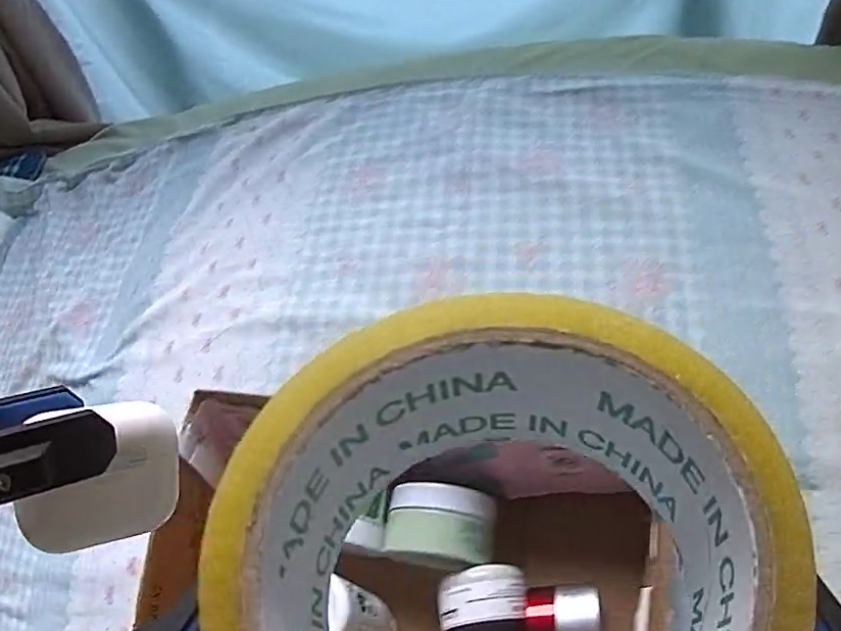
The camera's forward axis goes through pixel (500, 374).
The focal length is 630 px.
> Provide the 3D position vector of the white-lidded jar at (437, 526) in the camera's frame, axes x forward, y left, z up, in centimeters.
36.3, 3.9, -8.3
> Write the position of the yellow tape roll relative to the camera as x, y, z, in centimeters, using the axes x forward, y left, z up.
10.2, -1.4, 0.1
